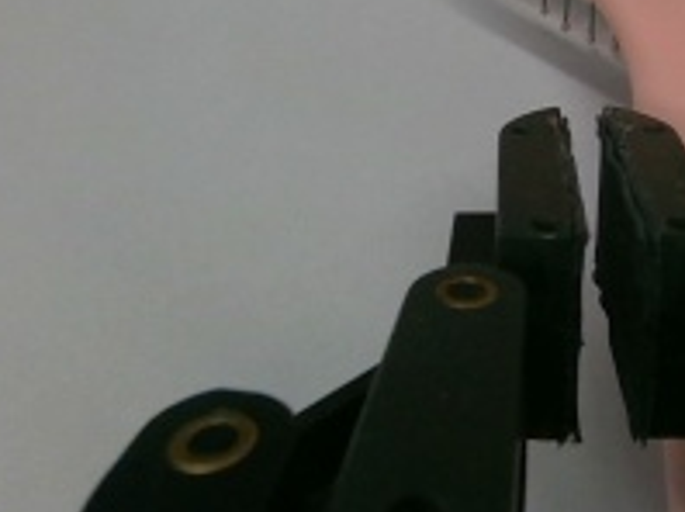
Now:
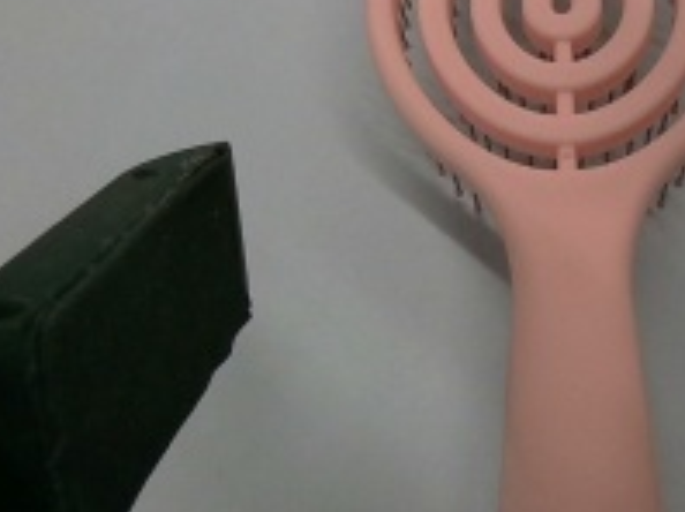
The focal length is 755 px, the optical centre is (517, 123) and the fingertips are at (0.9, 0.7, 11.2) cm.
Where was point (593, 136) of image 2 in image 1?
out of view
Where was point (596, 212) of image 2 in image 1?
out of view
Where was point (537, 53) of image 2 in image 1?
out of view
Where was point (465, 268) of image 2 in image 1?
[561, 86]
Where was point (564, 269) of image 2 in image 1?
[684, 46]
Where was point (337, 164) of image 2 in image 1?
[413, 5]
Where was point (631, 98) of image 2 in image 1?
out of view
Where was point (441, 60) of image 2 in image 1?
out of view
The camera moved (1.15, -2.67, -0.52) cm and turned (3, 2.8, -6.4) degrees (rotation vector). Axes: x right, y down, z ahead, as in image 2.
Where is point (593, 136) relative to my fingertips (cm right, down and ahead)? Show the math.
Match in image 1: out of view, so can't triangulate
Depth by eye ≈ 12.7 cm
Right of the camera = (x − centre x) × depth ÷ focal length = (593 − 517) × 12.7 ÷ 755 = 1.3 cm
Down from the camera = (y − centre y) × depth ÷ focal length = (136 − 123) × 12.7 ÷ 755 = 0.2 cm
From the fingertips = (right, down, depth) − fingertips = (1.3, 0.2, 12.7) − (0.9, 0.7, 11.2) = (0.4, -0.5, 1.5) cm
Between the fingers? no
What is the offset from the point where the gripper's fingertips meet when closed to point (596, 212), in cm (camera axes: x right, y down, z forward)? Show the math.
Match in image 1: out of view, so can't triangulate
Depth by eye ≈ 12.1 cm
Right of the camera = (x − centre x) × depth ÷ focal length = (596 − 517) × 12.1 ÷ 755 = 1.3 cm
Down from the camera = (y − centre y) × depth ÷ focal length = (212 − 123) × 12.1 ÷ 755 = 1.4 cm
From the fingertips = (right, down, depth) − fingertips = (1.3, 1.4, 12.1) − (0.9, 0.7, 11.2) = (0.4, 0.7, 0.9) cm
Between the fingers? maybe
